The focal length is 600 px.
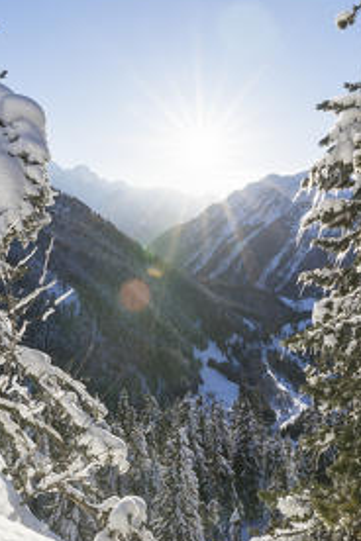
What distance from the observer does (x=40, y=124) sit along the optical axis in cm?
698

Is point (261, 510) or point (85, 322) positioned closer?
point (261, 510)

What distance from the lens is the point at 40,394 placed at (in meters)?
7.91

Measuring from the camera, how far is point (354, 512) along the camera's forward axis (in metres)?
3.93

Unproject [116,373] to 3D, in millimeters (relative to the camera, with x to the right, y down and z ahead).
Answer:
(-7812, 12325, 75426)

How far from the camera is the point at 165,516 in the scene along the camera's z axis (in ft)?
121

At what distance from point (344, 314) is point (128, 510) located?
2870 mm

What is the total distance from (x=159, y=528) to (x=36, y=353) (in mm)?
31783

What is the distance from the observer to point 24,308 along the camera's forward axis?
8.00 meters

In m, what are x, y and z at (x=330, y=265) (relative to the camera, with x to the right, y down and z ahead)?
(1.59, -0.07, 6.39)

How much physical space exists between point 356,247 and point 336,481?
6.64 feet

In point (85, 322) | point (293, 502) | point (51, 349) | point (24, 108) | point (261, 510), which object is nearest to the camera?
point (293, 502)

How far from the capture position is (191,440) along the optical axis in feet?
161

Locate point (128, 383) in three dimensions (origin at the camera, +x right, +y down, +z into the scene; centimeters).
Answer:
(-641, 1360, 7599)

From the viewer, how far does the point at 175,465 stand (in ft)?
127

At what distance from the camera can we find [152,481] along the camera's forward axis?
44065mm

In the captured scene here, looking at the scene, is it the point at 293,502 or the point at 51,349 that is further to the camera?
the point at 51,349

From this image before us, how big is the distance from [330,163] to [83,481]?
16.1 feet

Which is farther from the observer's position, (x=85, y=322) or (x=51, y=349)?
(x=85, y=322)

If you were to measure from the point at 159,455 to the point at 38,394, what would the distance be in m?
39.3

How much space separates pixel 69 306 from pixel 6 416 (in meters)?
65.8

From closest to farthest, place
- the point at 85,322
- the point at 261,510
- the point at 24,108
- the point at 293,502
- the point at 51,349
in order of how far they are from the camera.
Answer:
the point at 293,502 → the point at 24,108 → the point at 261,510 → the point at 51,349 → the point at 85,322

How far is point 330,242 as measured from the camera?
19.6ft
